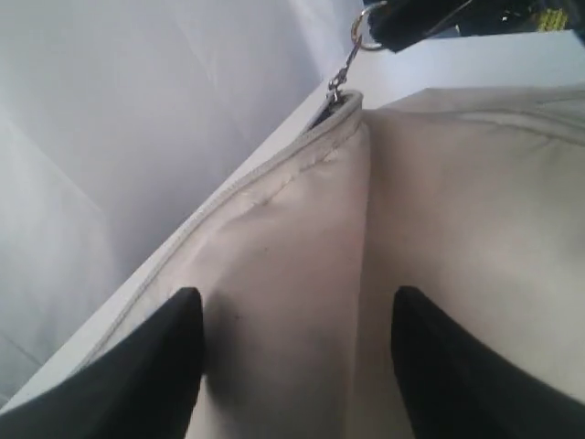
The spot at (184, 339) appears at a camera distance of 10.2 cm.
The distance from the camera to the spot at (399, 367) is 11.4 cm.
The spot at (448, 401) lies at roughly 8.4 cm from the camera.
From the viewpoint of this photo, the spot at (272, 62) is 66.7 cm away.
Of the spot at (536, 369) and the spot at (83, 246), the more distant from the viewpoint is the spot at (83, 246).
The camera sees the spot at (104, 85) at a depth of 48.7 cm.
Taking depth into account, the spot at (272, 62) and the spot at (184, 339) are 61.2 cm apart.
